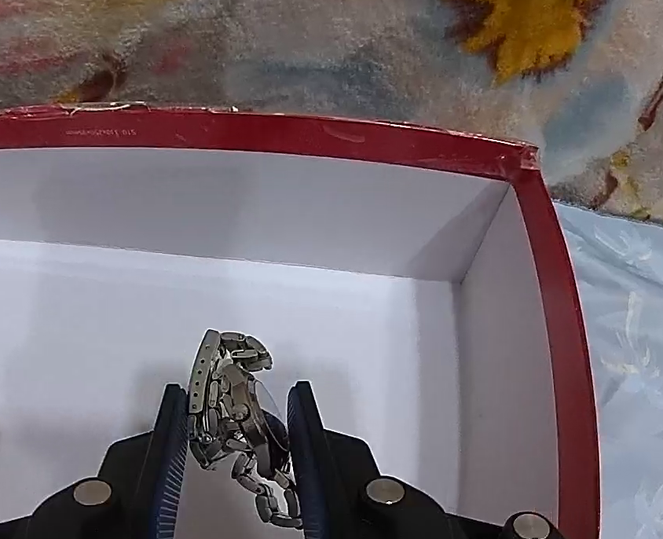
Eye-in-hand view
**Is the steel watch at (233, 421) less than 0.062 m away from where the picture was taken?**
Nope

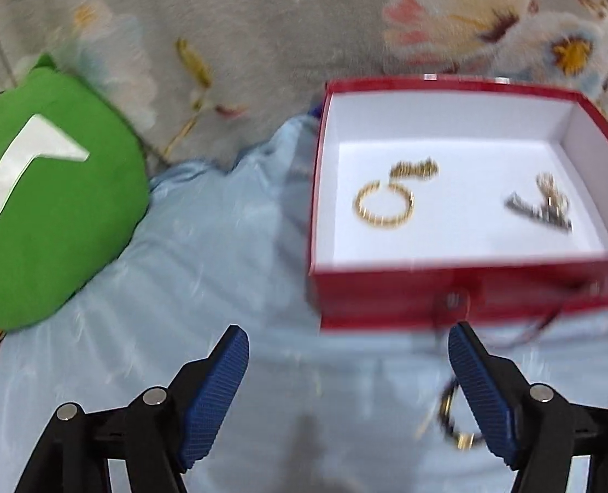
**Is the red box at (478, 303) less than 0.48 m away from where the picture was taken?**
Yep

